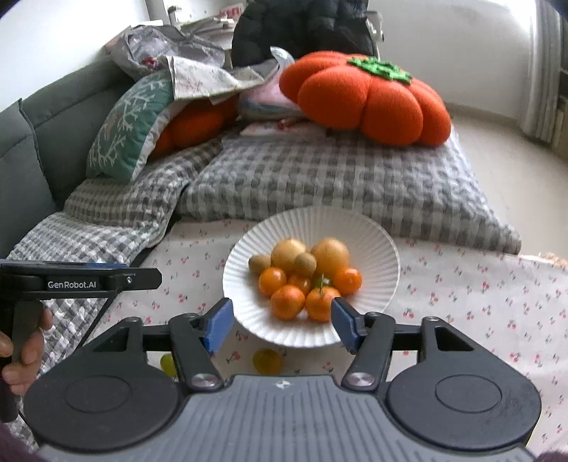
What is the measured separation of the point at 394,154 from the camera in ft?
1.35

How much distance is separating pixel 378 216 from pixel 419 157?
0.492 feet

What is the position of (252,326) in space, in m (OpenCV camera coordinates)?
(-0.030, 0.087, 0.262)

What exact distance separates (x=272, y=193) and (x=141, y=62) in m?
0.79

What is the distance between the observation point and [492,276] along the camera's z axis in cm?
28.2

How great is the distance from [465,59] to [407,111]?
1.94m

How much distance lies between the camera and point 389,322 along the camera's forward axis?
0.09 m

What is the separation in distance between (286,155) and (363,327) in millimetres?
416

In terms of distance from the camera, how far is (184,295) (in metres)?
0.36

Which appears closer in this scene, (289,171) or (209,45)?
(289,171)

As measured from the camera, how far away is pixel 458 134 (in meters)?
1.39

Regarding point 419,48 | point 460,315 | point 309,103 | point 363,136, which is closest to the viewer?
point 460,315

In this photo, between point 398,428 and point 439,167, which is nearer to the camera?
point 398,428

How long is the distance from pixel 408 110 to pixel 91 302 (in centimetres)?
60.5

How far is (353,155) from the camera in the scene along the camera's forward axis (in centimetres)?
42.5

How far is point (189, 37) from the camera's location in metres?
0.80

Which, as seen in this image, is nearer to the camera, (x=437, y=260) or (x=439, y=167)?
(x=437, y=260)

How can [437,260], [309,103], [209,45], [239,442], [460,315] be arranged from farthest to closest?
1. [209,45]
2. [309,103]
3. [437,260]
4. [460,315]
5. [239,442]

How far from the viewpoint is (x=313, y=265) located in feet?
0.98

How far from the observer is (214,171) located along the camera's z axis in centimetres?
47.3

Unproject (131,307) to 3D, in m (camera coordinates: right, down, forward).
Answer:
(-0.238, 0.105, 0.359)

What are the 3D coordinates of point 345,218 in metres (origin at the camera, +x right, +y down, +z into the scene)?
(0.089, -0.031, 0.358)

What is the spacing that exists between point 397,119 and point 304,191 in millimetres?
200
